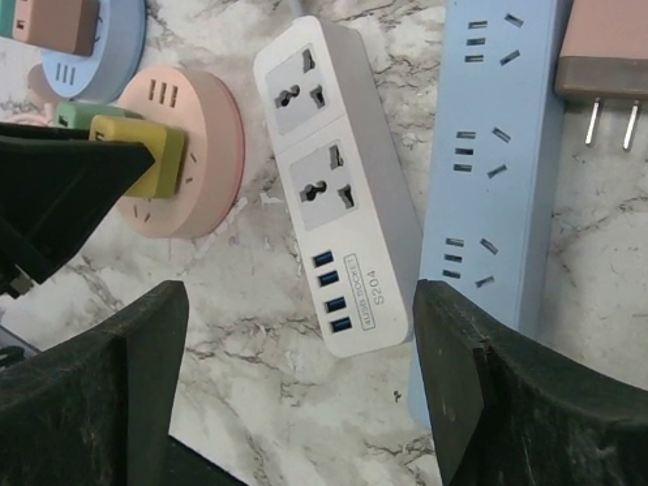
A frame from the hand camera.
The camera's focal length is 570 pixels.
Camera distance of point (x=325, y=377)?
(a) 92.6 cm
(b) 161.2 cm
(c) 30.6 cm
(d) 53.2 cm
(c)
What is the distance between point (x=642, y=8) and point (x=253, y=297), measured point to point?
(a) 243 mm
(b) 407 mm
(a)
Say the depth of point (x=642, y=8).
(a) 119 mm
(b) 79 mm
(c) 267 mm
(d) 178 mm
(d)
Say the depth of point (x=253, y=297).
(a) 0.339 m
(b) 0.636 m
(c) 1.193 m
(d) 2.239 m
(a)
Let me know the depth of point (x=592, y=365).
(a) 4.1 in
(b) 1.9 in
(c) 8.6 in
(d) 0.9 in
(c)
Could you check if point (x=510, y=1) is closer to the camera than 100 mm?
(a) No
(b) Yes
(a)
